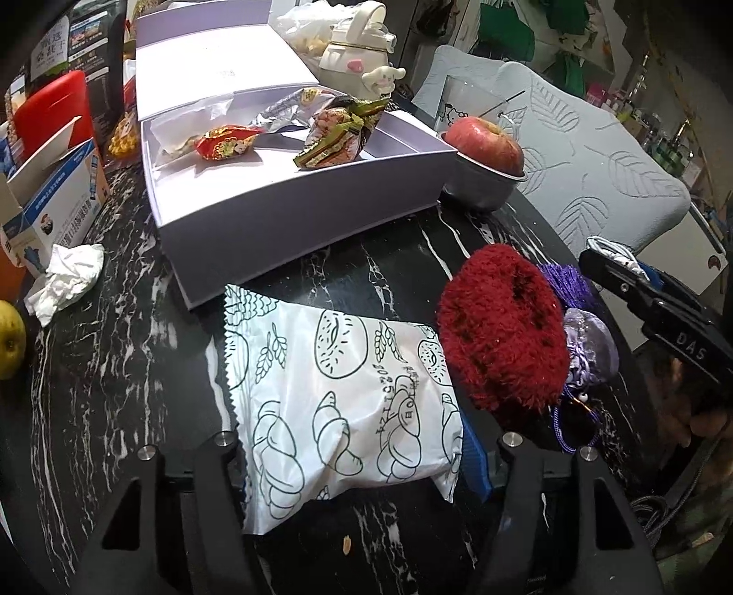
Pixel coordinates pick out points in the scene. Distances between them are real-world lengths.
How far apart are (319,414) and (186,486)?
2.01 inches

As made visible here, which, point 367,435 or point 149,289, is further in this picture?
point 149,289

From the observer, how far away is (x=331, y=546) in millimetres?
88

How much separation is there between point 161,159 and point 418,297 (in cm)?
27.3

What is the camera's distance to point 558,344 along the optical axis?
0.116 m

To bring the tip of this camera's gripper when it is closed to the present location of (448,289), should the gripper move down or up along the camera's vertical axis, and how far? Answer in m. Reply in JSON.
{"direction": "up", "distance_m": 0.045}

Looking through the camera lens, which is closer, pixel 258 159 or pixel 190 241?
pixel 190 241

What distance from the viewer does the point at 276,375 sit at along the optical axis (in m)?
0.081

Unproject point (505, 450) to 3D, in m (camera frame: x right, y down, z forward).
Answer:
(0.042, 0.042, 0.069)

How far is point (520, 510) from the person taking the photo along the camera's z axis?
46 millimetres

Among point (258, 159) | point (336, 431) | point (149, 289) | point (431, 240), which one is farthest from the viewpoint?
point (258, 159)

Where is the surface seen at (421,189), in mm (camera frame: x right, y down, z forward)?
(45, -95, 206)

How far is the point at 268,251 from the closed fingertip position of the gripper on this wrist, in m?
0.089

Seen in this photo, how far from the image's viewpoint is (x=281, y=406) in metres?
0.073

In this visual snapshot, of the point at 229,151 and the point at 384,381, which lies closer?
the point at 384,381

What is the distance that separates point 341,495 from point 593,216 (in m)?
0.480

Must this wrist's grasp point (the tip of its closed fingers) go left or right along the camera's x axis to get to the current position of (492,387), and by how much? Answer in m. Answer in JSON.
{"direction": "right", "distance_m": 0.055}

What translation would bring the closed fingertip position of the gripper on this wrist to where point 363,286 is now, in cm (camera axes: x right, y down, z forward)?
(-0.1, -4.9, 3.9)

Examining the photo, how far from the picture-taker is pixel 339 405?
0.075 meters

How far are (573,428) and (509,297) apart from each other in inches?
4.35

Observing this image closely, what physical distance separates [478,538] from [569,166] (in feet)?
1.694

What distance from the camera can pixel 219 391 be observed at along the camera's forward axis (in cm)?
11.7

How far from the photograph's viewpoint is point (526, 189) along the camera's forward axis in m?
0.399

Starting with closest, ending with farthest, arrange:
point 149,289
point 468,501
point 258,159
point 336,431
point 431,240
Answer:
point 336,431 → point 468,501 → point 149,289 → point 431,240 → point 258,159

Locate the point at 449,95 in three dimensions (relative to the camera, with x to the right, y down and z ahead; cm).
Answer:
(10.2, -26.0, 25.7)

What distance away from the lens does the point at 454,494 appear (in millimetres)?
109

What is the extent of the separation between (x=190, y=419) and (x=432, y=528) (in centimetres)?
12.3
